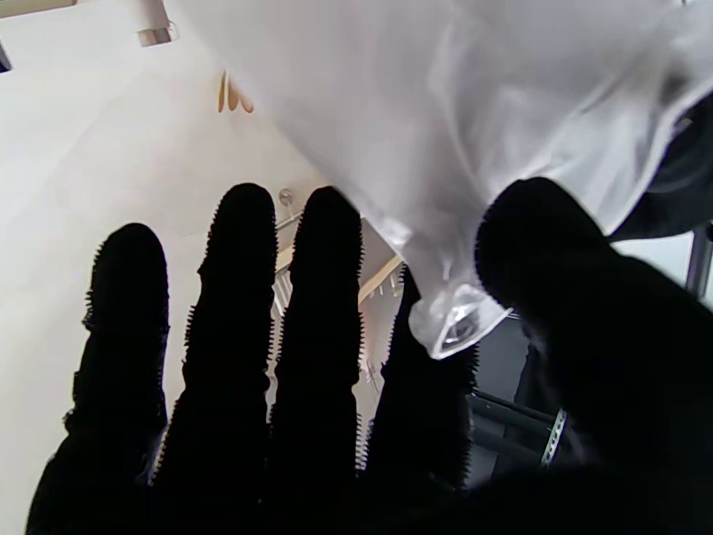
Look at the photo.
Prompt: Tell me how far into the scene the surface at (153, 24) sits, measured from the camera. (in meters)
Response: roughly 0.498 m

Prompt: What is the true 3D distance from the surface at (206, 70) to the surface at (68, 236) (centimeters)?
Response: roughly 30.1 cm

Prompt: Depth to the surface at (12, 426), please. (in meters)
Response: roughly 0.439 m

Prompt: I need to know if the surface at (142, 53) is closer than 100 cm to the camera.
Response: yes

